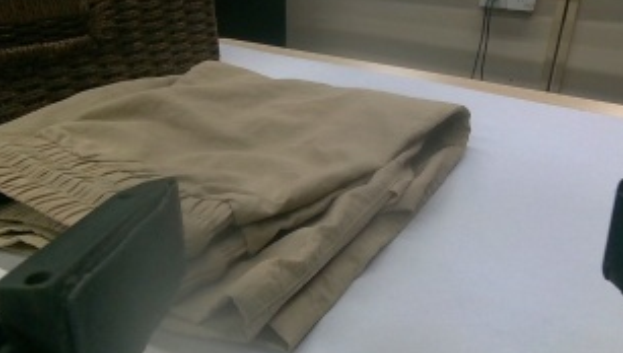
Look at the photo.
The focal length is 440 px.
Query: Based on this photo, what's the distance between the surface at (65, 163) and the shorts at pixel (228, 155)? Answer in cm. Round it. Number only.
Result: 9
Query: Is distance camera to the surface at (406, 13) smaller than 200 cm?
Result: yes
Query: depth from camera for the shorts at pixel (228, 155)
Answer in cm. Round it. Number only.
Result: 29
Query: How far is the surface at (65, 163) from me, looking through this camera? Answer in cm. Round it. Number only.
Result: 27
